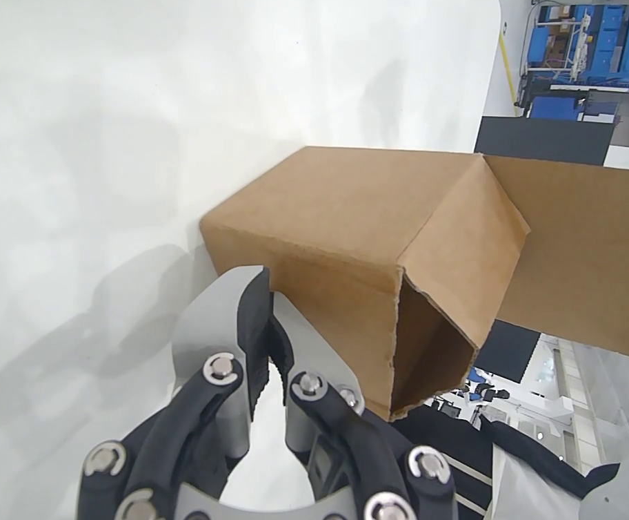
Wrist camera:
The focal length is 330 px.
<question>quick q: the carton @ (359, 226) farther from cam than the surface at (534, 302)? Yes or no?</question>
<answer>no</answer>
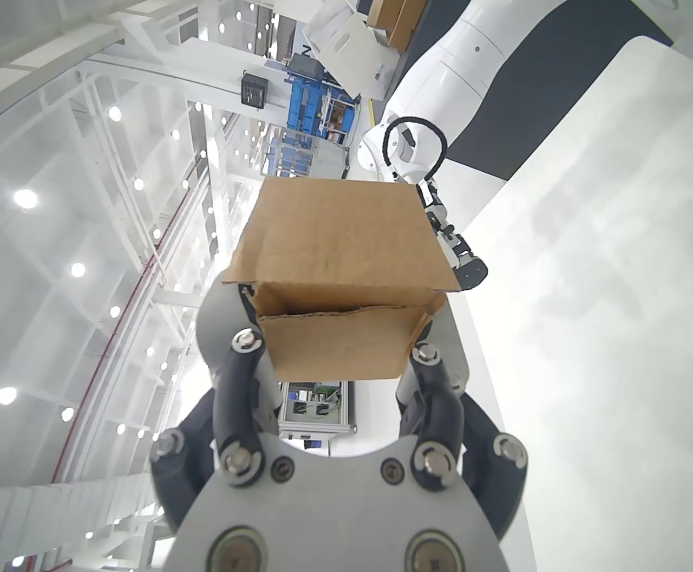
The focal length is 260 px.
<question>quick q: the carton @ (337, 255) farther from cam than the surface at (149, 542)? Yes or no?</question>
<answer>no</answer>
